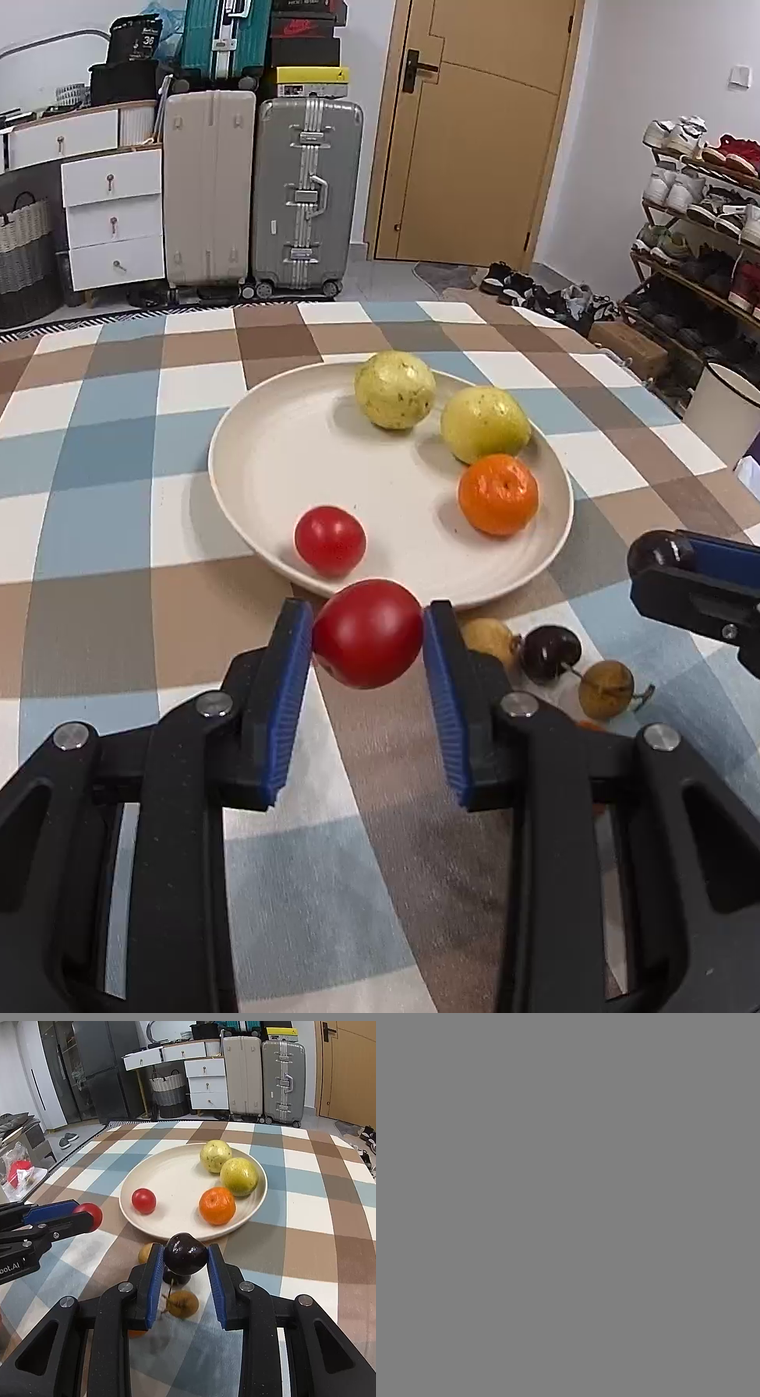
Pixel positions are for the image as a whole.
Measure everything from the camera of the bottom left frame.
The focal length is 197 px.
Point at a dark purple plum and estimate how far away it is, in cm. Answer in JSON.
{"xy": [184, 1258], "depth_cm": 11.9}
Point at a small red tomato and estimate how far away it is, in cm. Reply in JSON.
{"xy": [144, 1201], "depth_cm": 26.1}
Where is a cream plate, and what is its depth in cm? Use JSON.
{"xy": [169, 1179], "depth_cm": 33.1}
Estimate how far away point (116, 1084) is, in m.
1.893
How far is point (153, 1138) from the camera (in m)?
0.480
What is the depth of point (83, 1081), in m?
2.241
